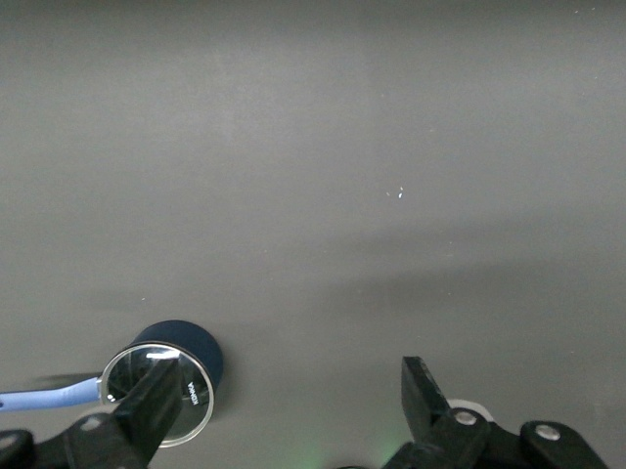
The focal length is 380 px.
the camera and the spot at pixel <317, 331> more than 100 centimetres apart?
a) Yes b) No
b) No
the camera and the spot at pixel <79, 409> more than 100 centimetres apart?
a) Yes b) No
b) No
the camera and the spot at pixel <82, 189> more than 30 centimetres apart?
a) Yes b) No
a) Yes
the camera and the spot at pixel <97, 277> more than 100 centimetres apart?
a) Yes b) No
b) No
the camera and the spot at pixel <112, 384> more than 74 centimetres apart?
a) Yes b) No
b) No
